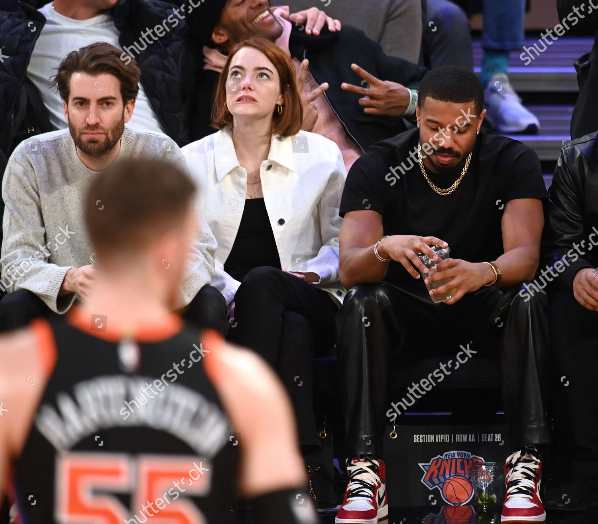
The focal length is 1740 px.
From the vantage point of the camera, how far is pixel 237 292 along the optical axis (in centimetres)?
528

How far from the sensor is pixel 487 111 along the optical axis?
8633 mm

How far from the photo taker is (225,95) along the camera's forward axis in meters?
6.47

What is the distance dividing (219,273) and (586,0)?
185cm

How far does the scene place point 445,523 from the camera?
4.93m

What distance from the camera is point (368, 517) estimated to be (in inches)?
184

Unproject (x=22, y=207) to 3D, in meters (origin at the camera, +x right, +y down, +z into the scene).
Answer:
(-0.89, -0.18, 5.61)

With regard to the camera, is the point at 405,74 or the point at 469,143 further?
the point at 405,74

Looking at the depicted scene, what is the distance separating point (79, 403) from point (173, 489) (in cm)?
17

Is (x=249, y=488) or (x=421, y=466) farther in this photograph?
(x=421, y=466)

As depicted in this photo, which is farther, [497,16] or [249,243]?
[497,16]

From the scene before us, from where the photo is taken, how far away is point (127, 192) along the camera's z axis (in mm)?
2342

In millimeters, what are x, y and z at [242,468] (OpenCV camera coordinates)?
(-74, 272, 2293)

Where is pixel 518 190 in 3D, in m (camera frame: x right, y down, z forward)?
(0.71, -0.23, 5.62)

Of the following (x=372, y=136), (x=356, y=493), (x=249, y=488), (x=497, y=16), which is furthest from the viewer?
(x=497, y=16)

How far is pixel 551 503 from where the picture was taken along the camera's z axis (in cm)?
495

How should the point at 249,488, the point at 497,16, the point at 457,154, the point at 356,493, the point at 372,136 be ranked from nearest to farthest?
the point at 249,488, the point at 356,493, the point at 457,154, the point at 372,136, the point at 497,16

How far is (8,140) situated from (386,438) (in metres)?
2.00

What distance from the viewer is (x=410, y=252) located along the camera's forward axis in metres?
4.98

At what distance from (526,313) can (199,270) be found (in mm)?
1008

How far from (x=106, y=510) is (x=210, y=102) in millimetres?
4991

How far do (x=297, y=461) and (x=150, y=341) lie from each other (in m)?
0.26

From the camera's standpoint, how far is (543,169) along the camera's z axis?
849 cm
